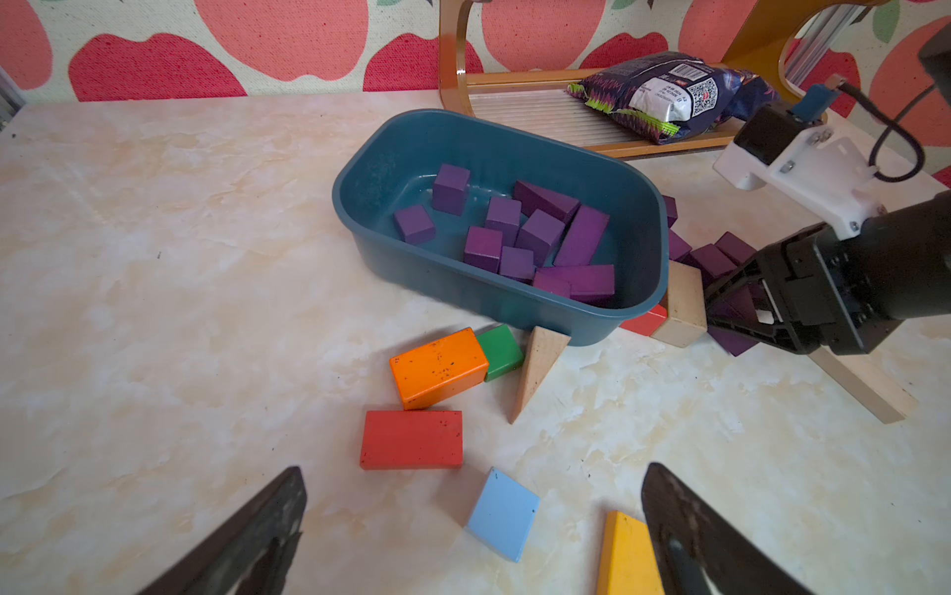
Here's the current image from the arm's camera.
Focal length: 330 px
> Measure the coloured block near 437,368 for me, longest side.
58 millimetres
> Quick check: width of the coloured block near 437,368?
35 millimetres
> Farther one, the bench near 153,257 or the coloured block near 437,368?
the bench
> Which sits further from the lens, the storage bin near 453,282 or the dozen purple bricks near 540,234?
the dozen purple bricks
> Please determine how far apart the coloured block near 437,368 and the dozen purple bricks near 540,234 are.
141 millimetres
